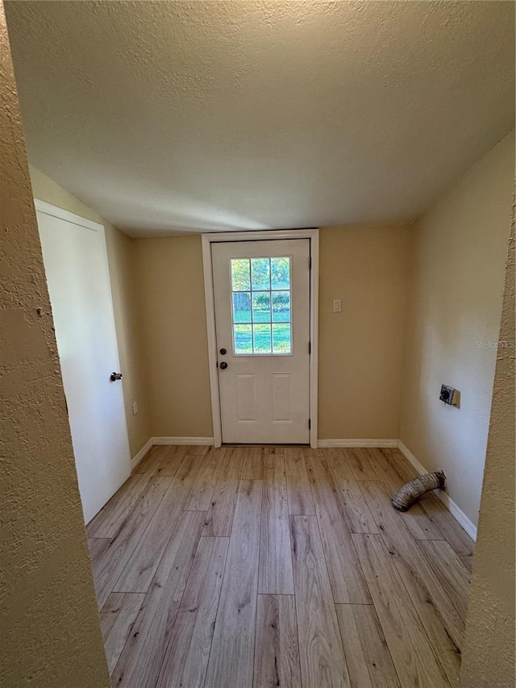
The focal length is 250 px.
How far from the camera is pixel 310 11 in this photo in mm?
756

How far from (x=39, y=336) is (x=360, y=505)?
2026 millimetres

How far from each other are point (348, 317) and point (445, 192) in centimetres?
107

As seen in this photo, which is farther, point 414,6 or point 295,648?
point 295,648

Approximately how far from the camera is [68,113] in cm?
105

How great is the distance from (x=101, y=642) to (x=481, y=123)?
2.37 m

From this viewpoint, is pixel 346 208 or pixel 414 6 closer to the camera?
pixel 414 6

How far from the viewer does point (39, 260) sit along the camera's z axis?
538 mm

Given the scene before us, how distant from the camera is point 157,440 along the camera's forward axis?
8.50 ft

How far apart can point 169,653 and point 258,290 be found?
218cm

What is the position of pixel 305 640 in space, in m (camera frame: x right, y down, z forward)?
(0.20, 1.22, 1.05)

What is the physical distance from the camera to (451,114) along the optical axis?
3.56 ft

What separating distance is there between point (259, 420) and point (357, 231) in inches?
76.5

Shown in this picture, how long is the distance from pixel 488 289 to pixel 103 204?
2.45m

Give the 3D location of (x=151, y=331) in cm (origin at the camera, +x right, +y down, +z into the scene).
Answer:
(-103, -12, 246)

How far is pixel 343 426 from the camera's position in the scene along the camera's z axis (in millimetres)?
2441

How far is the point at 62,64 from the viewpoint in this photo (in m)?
0.86

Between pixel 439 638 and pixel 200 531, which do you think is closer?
pixel 439 638

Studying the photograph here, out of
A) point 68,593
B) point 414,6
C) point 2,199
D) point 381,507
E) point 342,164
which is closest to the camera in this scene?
point 2,199

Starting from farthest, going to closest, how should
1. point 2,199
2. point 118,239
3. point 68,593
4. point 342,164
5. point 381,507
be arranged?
point 118,239, point 381,507, point 342,164, point 68,593, point 2,199

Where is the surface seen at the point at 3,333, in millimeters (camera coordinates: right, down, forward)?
(-464, -19, 463)

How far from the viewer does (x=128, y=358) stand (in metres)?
2.24

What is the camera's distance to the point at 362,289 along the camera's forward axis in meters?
2.26
